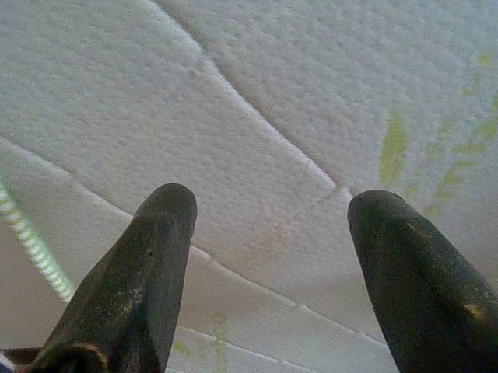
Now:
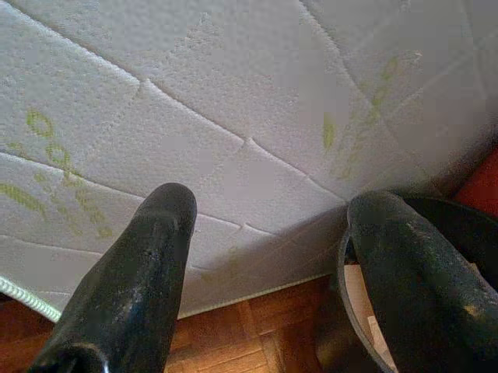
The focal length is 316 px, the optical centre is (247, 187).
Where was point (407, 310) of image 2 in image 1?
on the gripper
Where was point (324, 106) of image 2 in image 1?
hidden
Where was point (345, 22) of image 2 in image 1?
hidden
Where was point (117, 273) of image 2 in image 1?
on the gripper
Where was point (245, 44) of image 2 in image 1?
hidden
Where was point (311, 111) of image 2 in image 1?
hidden
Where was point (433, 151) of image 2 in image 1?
out of view
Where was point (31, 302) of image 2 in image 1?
out of view
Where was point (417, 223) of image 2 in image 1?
on the gripper
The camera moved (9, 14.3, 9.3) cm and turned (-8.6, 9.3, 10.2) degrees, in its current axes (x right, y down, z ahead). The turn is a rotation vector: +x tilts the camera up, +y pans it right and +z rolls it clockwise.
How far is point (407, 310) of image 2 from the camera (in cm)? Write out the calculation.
In image 1: it moves with the camera, so can't triangulate
Depth: about 6.8 cm
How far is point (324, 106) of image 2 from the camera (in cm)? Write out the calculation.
In image 1: hidden, so can't triangulate
Depth: about 29.4 cm
